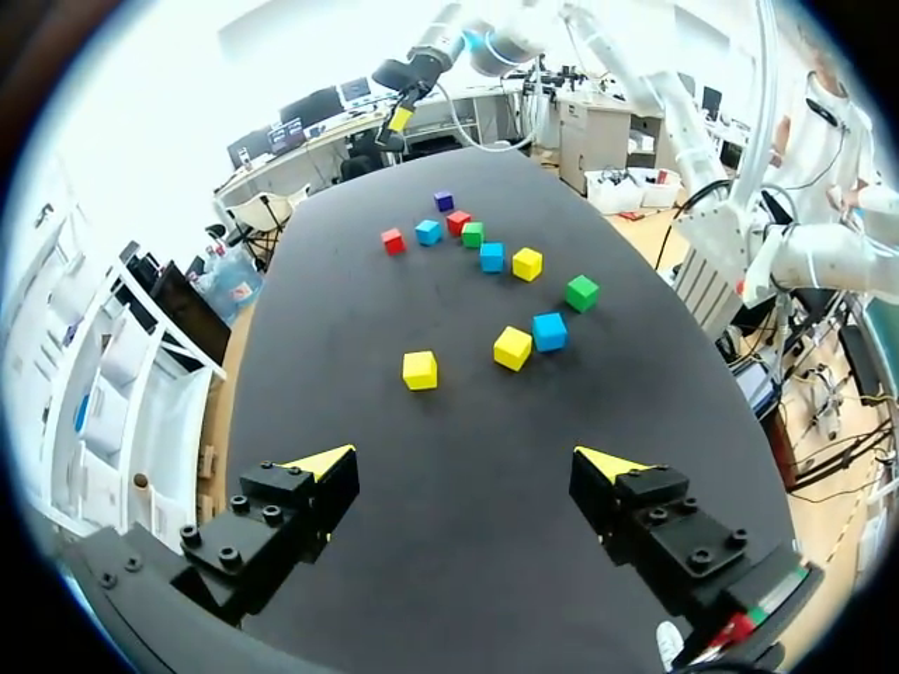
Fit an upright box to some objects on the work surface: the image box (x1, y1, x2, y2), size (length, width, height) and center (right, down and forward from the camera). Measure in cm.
- yellow cube: [402, 351, 438, 390], [3.4, 3.2, 2.9], [-2.9, 3.8, 31.9] cm
- yellow cube: [493, 327, 532, 372], [3.5, 3.5, 2.9], [6.9, 1.6, 31.4] cm
- blue cube: [531, 313, 567, 352], [3.8, 3.0, 2.9], [11.0, -0.1, 31.8] cm
- green cube: [566, 275, 600, 313], [3.3, 3.3, 2.9], [16.5, -5.1, 34.3] cm

